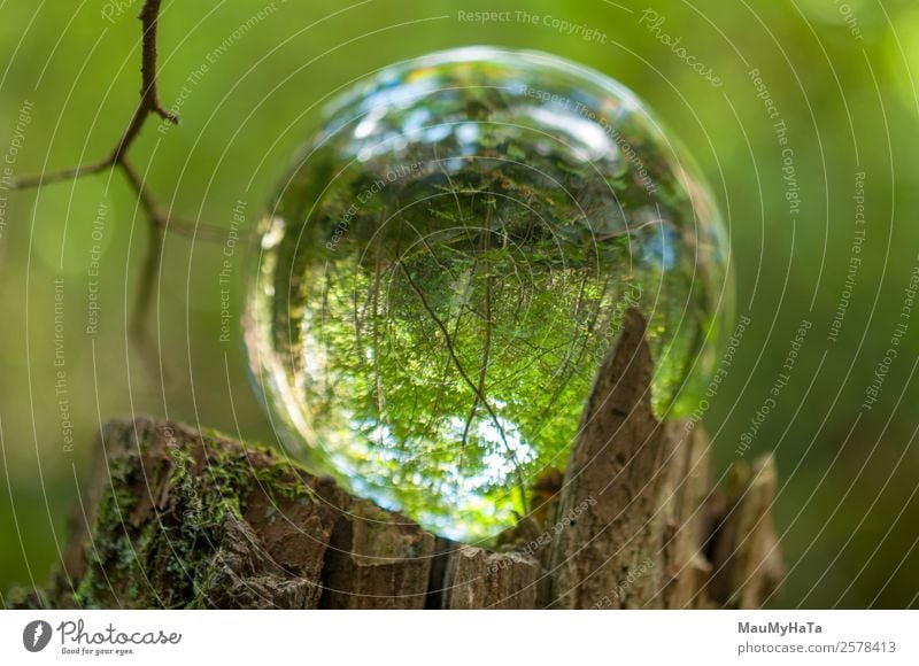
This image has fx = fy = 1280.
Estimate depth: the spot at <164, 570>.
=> Roughly 208 mm.
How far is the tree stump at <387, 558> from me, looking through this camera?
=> Roughly 208 mm.
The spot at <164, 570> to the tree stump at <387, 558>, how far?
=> Roughly 36 mm.
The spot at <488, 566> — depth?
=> Roughly 210 mm.
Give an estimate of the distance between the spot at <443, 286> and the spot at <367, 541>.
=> Roughly 43 mm.
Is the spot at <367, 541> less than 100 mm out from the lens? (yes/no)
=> No.
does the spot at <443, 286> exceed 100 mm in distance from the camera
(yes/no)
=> Yes.
